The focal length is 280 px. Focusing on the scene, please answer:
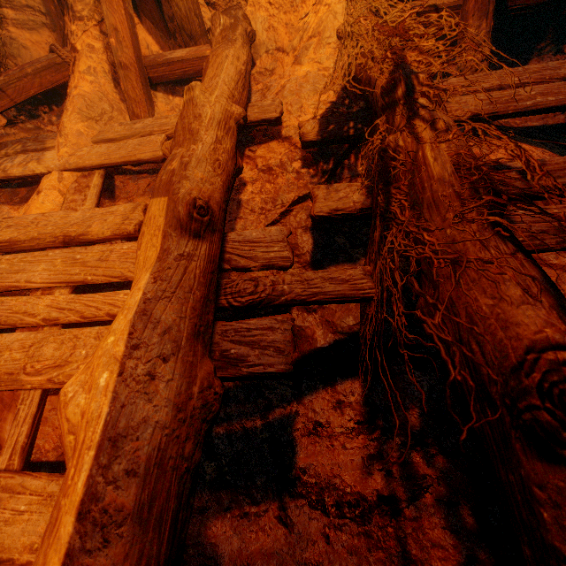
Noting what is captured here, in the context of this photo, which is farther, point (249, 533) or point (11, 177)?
point (11, 177)

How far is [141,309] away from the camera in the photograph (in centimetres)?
92

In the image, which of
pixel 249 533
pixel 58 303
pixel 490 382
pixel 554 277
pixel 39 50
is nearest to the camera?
pixel 490 382

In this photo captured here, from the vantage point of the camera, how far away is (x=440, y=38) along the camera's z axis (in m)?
2.79

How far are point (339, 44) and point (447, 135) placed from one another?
1.55 metres

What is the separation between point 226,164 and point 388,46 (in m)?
1.20

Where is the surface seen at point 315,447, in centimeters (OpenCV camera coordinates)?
(13, 68, 117)

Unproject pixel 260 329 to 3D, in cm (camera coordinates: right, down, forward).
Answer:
(-9, 19, 114)

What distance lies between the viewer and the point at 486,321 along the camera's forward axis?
0.74 m

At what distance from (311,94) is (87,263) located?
6.38ft

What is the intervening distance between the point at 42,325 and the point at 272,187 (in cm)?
149

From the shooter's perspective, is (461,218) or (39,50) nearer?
(461,218)

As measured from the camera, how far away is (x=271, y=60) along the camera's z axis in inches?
104

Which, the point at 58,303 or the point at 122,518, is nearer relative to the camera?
the point at 122,518

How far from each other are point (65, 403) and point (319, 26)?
2.98 meters

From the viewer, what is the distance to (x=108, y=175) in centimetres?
219

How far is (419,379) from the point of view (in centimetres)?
116

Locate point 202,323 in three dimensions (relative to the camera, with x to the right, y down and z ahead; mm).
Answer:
(-283, 141, 989)

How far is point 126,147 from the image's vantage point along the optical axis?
6.64ft

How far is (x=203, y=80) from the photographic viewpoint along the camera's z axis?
1.95m

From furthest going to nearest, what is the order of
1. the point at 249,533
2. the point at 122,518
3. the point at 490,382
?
the point at 249,533, the point at 490,382, the point at 122,518

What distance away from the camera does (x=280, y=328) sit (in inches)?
44.7

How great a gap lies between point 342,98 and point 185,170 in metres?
1.49
